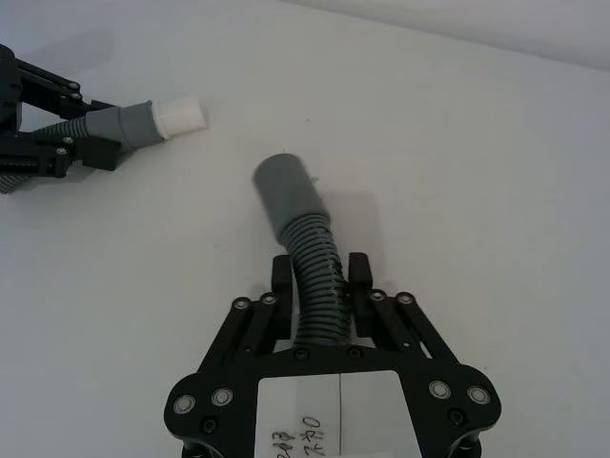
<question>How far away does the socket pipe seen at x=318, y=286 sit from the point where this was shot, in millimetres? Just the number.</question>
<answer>159</answer>
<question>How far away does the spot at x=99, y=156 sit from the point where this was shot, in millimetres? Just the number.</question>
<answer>209</answer>
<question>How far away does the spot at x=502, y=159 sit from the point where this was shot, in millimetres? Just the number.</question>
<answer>197</answer>
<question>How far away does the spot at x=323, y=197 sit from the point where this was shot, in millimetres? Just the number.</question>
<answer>197</answer>
